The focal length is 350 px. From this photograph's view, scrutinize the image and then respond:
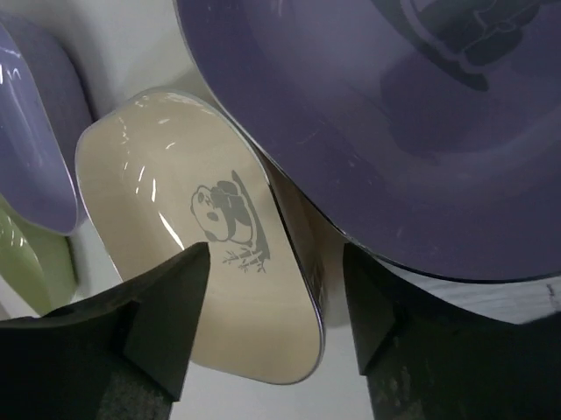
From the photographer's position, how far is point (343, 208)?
107 millimetres

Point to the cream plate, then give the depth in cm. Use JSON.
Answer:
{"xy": [175, 201], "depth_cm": 20.8}

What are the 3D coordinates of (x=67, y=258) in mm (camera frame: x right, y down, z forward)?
(-215, 50, 331)

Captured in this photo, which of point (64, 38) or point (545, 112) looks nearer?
point (545, 112)

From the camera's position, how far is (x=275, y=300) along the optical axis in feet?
0.634

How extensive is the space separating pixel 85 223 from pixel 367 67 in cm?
27.5

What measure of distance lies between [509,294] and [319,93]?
9.8cm

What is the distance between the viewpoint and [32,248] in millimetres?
294

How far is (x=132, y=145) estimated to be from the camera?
18.9 cm

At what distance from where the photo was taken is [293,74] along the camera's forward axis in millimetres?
122

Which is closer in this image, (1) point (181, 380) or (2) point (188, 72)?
(1) point (181, 380)

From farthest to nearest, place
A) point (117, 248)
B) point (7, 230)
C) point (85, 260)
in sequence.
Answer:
1. point (7, 230)
2. point (85, 260)
3. point (117, 248)

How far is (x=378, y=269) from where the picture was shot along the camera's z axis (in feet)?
0.353

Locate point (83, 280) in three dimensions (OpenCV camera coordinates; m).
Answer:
(-0.210, 0.075, 0.350)

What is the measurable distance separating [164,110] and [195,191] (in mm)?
47

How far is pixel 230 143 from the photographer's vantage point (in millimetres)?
165

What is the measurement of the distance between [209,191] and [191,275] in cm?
7.4

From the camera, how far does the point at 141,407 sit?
0.278ft
